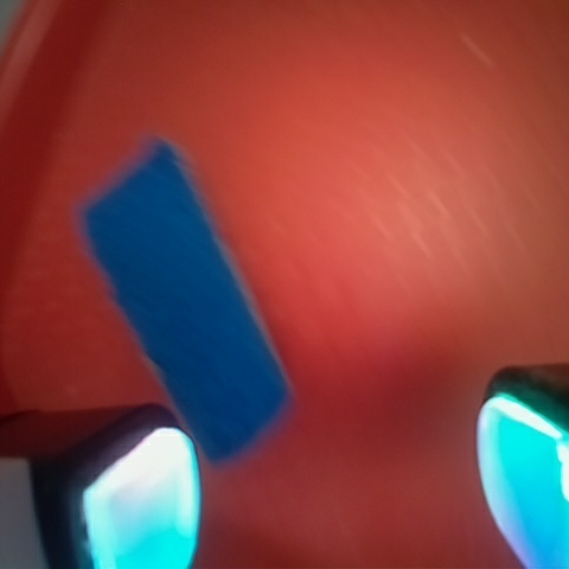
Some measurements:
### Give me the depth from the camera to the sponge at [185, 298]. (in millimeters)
109

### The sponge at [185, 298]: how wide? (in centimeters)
3.3

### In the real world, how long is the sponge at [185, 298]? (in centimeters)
8.3

